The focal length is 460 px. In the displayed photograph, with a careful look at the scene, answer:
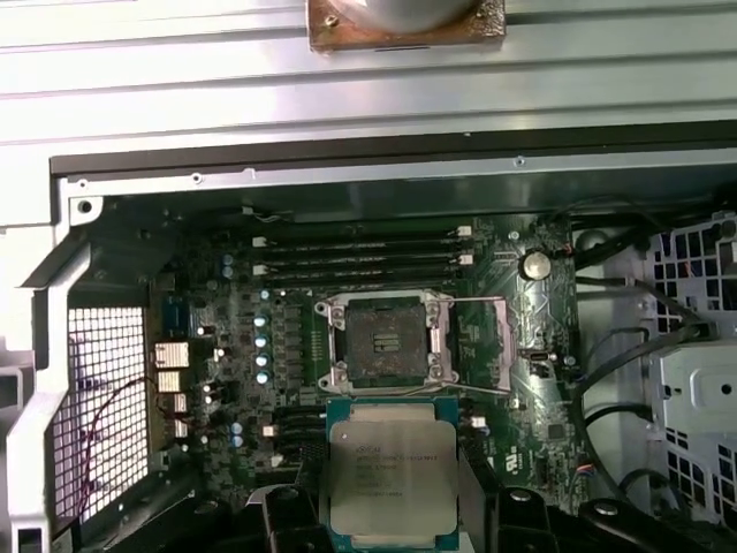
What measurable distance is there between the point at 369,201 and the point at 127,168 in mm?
140

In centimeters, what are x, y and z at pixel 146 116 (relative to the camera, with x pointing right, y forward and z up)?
(-17.9, 37.0, 13.4)

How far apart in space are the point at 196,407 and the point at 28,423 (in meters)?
0.147

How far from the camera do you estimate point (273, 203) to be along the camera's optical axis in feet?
0.873

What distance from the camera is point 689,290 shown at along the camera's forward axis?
307 millimetres

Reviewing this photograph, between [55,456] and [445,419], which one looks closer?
[445,419]

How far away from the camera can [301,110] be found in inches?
14.47

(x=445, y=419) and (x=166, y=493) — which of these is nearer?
(x=445, y=419)

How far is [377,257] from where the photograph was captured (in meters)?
0.339

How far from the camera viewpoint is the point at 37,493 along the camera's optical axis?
0.189m

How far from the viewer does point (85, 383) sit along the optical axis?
0.240 meters

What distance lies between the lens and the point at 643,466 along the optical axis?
34.6 cm

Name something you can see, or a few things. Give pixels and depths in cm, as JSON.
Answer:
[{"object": "motherboard socket", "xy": [388, 341], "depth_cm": 33.7}, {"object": "cpu", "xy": [390, 468], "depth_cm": 15.2}]

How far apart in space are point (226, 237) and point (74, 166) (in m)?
0.151

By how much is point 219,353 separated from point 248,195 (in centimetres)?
15.0

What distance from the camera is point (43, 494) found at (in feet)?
0.621

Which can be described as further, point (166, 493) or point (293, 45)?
point (293, 45)

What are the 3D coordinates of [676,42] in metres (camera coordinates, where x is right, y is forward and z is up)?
(0.247, 0.360, 0.191)
